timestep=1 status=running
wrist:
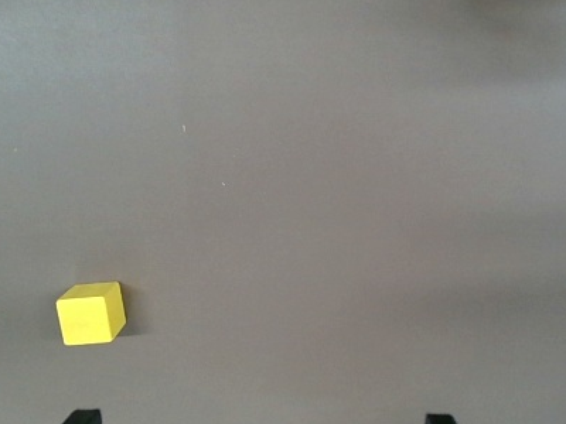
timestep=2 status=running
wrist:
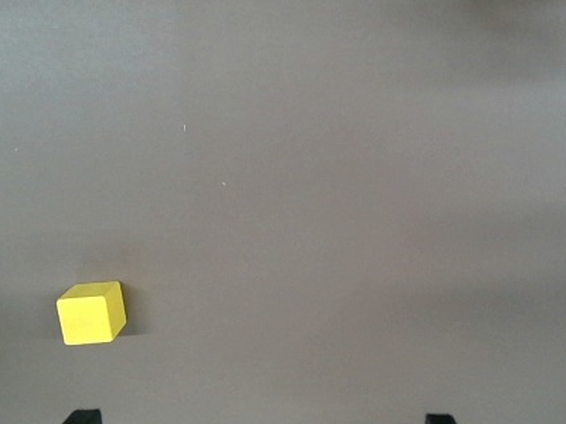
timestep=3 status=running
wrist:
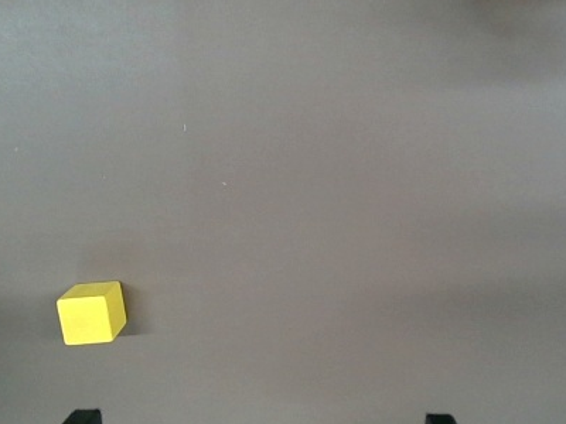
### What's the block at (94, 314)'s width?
0.068 meters.

